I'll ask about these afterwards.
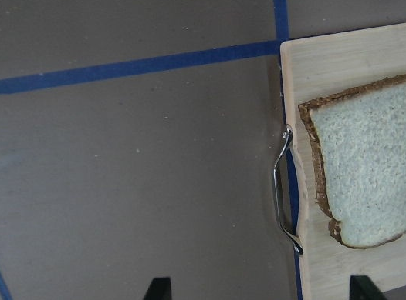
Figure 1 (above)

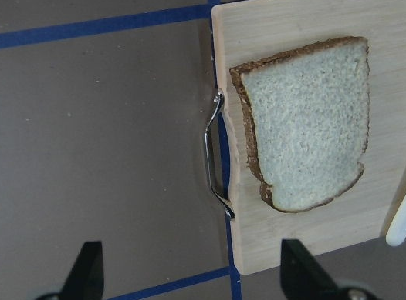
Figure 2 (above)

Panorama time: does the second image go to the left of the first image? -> no
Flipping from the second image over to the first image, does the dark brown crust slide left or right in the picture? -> right
